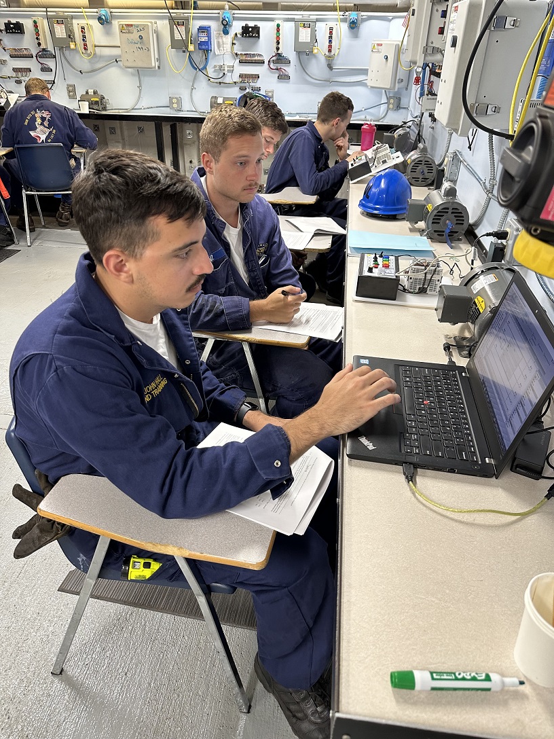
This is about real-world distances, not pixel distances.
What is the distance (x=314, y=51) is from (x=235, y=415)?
4.95m

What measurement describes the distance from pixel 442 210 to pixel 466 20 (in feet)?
2.47

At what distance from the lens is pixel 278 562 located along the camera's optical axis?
1.05m

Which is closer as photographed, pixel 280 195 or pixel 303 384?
pixel 303 384

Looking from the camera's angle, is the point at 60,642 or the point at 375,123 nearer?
the point at 60,642

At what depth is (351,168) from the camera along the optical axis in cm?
343

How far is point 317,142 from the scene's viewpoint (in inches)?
138

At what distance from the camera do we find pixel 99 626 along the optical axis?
1.45 m

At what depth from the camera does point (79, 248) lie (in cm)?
440

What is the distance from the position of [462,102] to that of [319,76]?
169 inches

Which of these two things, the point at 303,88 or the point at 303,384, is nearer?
the point at 303,384

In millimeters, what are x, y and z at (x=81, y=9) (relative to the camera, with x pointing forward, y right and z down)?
(5203, -2033, -3736)

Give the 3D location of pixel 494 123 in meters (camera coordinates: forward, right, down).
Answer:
(1.55, 0.67, -0.76)

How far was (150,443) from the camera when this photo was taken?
0.91 m

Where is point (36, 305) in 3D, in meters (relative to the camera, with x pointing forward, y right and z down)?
(3.36, -1.61, -0.42)

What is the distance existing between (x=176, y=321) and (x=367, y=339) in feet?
1.73

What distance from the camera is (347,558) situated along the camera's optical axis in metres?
0.79

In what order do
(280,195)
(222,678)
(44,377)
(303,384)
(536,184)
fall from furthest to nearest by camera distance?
1. (280,195)
2. (303,384)
3. (222,678)
4. (44,377)
5. (536,184)

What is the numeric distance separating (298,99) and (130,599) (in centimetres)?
532

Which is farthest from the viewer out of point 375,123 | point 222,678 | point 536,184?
point 375,123

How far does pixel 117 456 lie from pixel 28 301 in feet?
9.65

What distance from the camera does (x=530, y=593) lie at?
61 centimetres

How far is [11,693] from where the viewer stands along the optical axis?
1.29 metres
